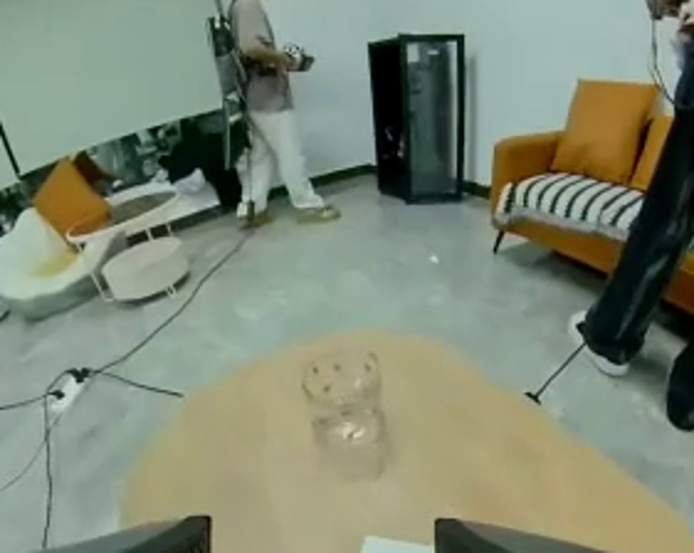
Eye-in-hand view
The surface at (x=529, y=462) lies at roughly 0.35 m from the camera.
Between the surface at (x=1, y=297) and the surface at (x=18, y=188), the nearer to the camera turns out to be the surface at (x=1, y=297).
The camera's distance to the surface at (x=305, y=329) comes out to 1.39 m.
The range from the camera to the surface at (x=176, y=243) is 1.92 m.
The distance from the camera to the surface at (x=270, y=72) is 2.00 m.
